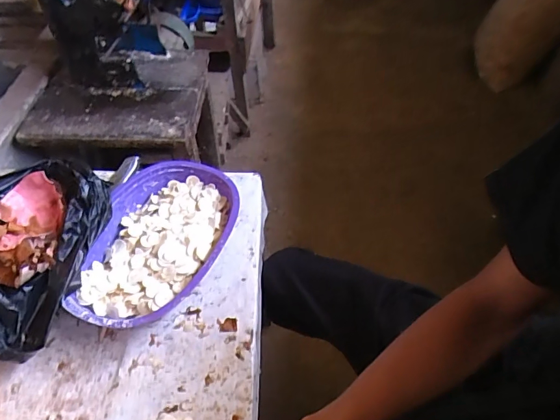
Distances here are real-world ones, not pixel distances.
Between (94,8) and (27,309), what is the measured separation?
53.6 centimetres

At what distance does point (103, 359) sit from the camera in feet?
1.872

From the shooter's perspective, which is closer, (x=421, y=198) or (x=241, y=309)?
(x=241, y=309)

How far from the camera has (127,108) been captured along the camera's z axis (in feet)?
3.029

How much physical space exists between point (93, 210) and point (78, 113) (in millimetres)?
423

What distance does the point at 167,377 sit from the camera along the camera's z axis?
0.552 metres

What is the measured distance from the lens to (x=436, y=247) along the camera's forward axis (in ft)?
5.038

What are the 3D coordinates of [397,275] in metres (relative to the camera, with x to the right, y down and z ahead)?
(0.433, 0.240, 1.506)

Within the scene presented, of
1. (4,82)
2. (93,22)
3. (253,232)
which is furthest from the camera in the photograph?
(4,82)

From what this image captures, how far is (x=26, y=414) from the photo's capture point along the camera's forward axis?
0.527 meters

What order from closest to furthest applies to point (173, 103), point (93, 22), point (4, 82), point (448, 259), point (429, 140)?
point (93, 22)
point (173, 103)
point (4, 82)
point (448, 259)
point (429, 140)

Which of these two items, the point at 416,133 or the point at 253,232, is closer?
the point at 253,232

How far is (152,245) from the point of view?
2.047 feet

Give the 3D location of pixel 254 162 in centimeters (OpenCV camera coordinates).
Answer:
(-10.7, -19.8, 170.5)

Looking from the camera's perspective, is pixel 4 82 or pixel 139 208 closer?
pixel 139 208

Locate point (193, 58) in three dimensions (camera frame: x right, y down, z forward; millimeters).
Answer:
(-216, -377, 1023)

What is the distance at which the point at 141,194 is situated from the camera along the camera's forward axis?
71.4cm

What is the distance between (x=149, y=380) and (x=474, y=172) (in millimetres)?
1417

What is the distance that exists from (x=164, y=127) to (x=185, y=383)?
1.736 feet

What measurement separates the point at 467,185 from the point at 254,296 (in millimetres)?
1208

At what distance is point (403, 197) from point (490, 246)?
13.79 inches

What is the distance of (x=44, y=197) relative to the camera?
64.0 cm

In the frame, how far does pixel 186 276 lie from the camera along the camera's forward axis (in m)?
0.595
